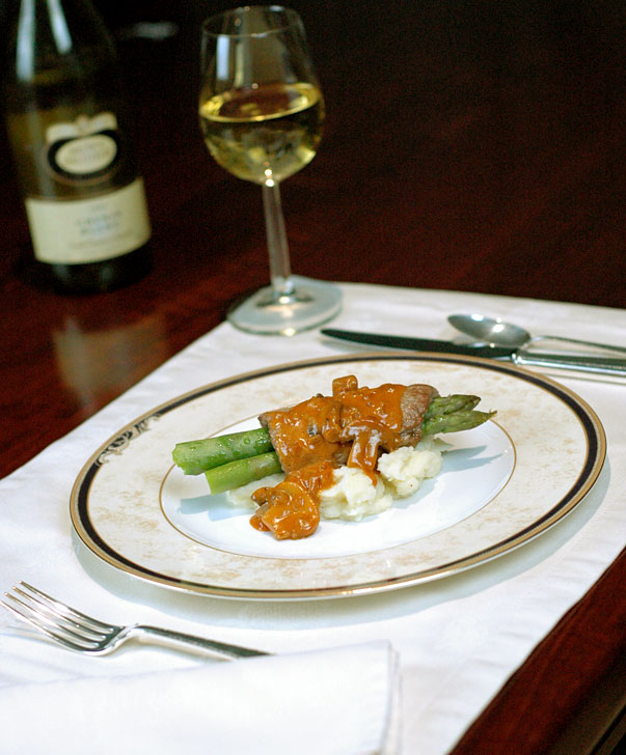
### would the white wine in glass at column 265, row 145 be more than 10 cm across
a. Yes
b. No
b. No

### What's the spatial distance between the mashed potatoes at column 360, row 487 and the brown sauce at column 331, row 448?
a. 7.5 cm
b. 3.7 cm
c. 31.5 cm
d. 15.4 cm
b. 3.7 cm

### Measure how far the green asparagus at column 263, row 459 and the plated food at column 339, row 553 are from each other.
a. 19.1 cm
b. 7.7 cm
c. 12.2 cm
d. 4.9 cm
b. 7.7 cm

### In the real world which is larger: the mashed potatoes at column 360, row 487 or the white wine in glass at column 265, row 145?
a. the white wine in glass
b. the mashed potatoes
a. the white wine in glass

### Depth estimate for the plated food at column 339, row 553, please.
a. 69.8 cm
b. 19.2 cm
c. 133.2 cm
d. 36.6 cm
a. 69.8 cm

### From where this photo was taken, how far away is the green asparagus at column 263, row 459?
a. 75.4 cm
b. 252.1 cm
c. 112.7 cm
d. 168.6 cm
a. 75.4 cm

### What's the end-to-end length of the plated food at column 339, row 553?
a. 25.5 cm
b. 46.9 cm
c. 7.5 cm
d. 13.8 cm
a. 25.5 cm

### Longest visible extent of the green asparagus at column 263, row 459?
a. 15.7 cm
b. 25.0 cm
a. 15.7 cm

